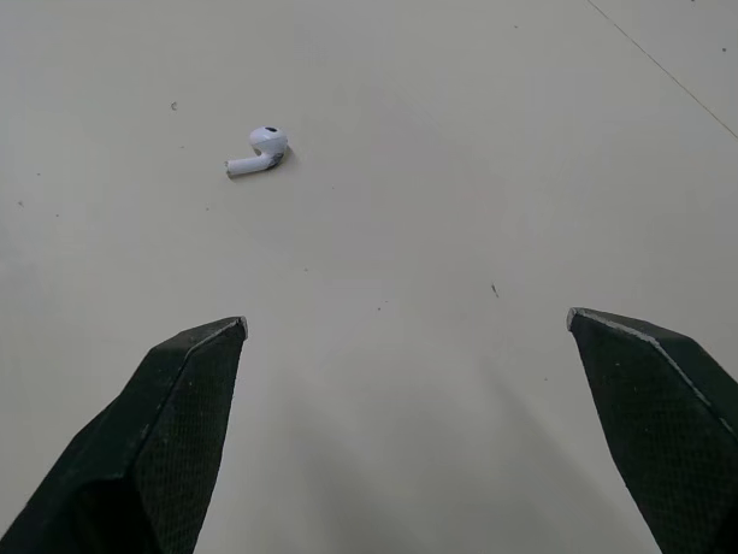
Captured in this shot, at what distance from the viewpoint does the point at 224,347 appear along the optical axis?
0.291 ft

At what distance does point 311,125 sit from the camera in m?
0.23

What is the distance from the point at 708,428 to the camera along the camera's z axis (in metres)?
0.06

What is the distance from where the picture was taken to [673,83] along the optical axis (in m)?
0.27

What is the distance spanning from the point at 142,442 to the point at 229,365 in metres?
0.03

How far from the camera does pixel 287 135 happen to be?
22.1 cm

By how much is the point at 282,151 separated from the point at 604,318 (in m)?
0.16

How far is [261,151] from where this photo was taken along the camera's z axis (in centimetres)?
20.7

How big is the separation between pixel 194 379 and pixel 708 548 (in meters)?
0.08

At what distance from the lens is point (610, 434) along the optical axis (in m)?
0.09

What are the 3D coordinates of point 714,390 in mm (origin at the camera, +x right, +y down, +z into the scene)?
(47, 16, 63)

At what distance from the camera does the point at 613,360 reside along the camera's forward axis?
0.09 metres

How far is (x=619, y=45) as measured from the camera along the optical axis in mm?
280

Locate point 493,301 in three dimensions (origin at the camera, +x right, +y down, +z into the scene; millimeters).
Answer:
(48, 10, 182)

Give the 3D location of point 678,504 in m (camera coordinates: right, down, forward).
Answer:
(0.045, 0.033, 0.067)
